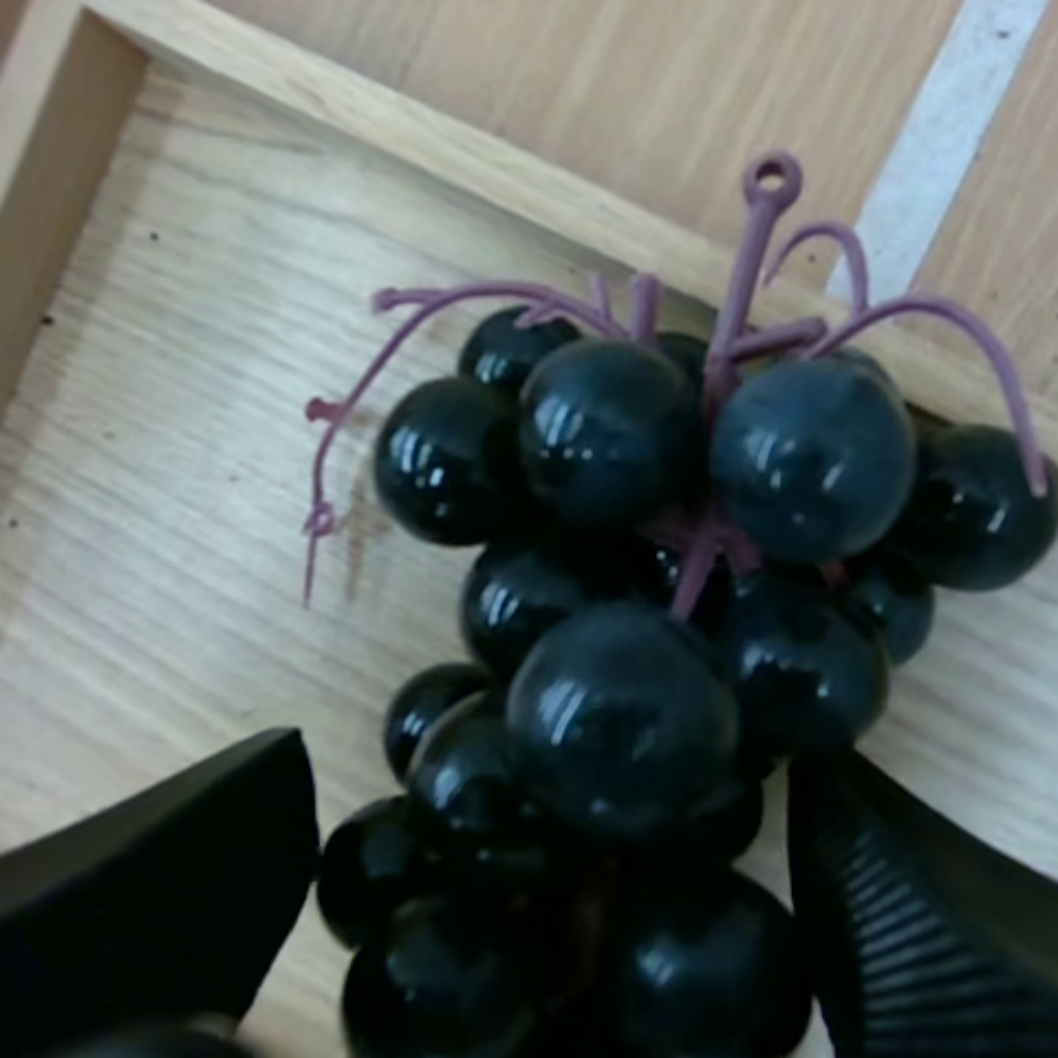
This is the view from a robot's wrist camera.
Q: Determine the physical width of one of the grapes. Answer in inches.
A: 0.8 inches
